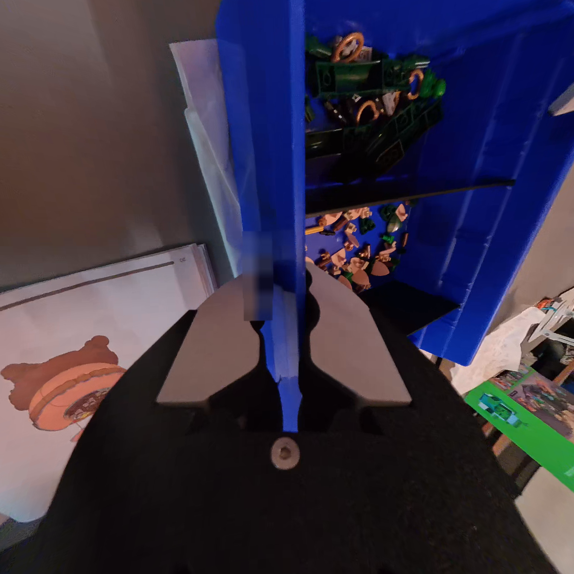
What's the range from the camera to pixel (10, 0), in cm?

9.6 cm

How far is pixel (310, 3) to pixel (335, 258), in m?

0.159 m

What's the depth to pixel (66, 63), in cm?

10.9 cm

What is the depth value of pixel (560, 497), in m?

3.582 m

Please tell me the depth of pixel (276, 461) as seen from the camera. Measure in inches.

2.0 in

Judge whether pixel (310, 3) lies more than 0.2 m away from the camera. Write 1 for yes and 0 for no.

0

